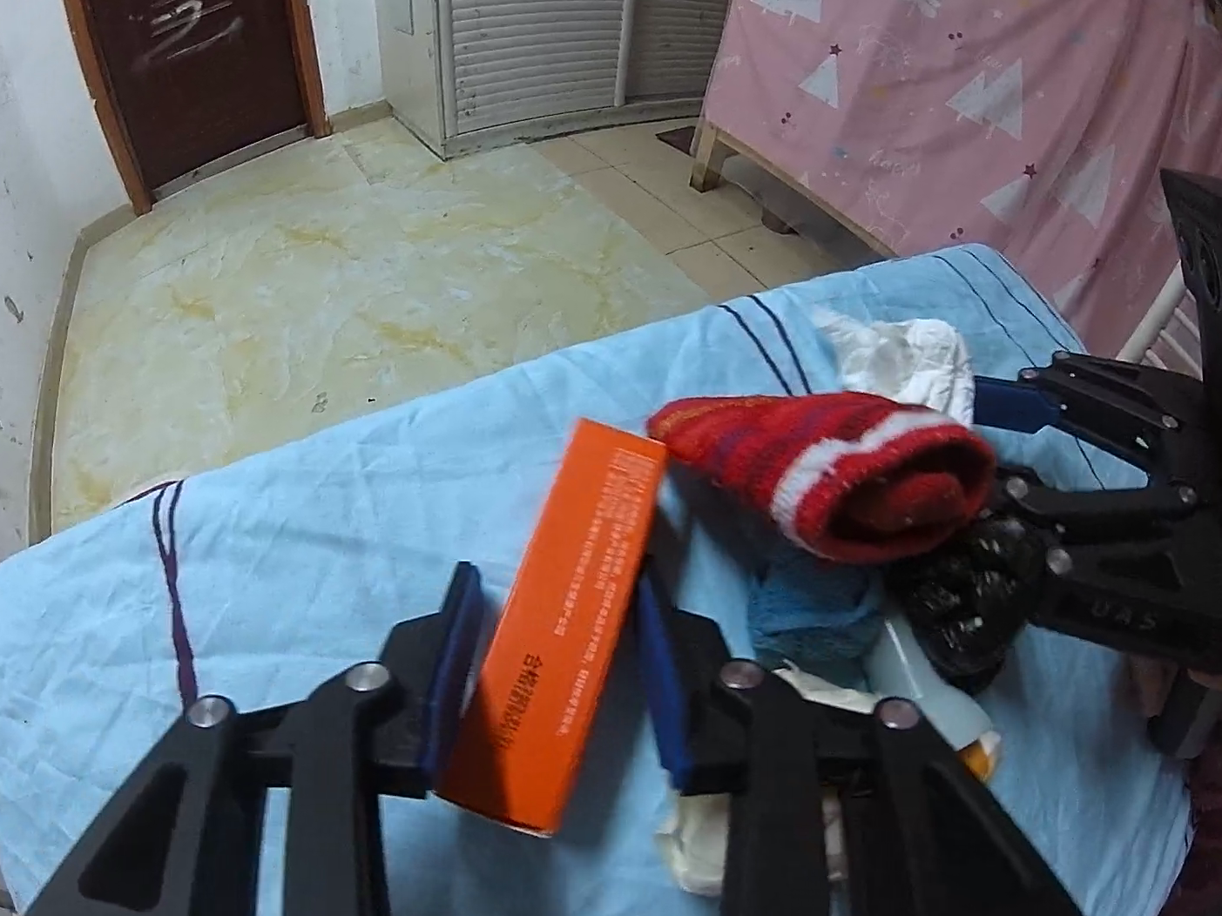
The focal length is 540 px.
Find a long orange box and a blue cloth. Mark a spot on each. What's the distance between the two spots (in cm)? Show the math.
Long orange box: at (575, 618), depth ≈ 10.2 cm
Blue cloth: at (810, 609), depth ≈ 10.6 cm
Gap in the image plane ≈ 5.3 cm
Depth gap = 10.6 − 10.2 = 0.4 cm
Total distance = √(gap in the image plane² + depth gap²) = √(5.3² + 0.4²) = 5.3 cm
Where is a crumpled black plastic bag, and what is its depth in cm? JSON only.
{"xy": [959, 601], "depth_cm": 9.9}
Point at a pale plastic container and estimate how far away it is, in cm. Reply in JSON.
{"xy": [932, 687], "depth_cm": 9.6}
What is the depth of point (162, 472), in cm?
97.2
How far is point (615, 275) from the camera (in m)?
1.343
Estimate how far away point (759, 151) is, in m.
1.317
